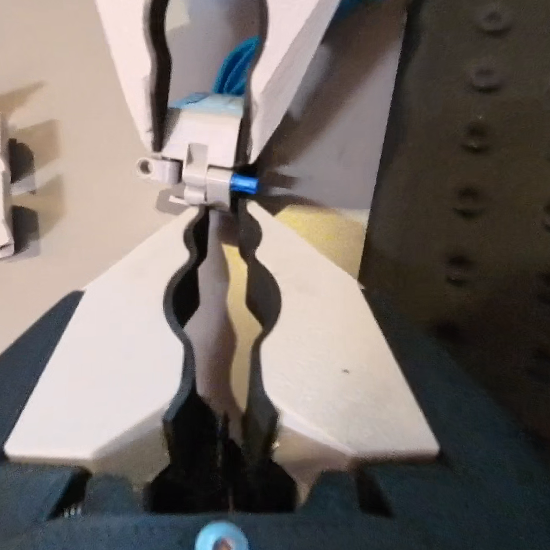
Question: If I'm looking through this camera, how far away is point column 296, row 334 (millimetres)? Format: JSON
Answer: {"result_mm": 85}

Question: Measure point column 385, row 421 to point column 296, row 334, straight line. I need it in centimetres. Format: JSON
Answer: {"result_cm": 2.2}

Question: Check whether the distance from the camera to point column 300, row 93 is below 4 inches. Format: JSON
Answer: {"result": false}

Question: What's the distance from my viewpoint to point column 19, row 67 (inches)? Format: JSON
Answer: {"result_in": 7.1}

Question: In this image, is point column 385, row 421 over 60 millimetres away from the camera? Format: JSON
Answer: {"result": true}

